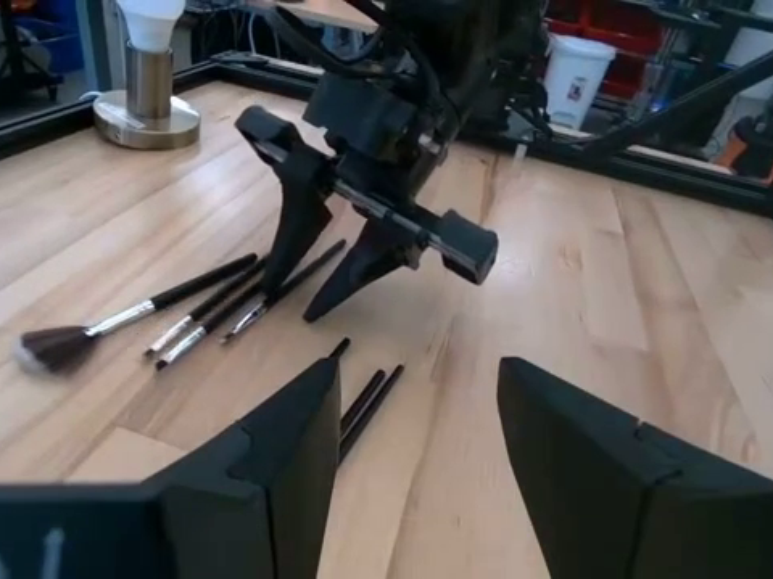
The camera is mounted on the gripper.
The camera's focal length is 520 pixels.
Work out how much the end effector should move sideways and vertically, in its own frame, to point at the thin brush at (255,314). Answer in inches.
The gripper should go 3.3 in to the left and 2.5 in down.
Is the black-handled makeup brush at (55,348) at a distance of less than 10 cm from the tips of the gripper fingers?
no
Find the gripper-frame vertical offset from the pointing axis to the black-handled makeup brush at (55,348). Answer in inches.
You'd move 2.4 in down.
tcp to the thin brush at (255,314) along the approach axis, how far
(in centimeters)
19.6 cm in the pointing direction.
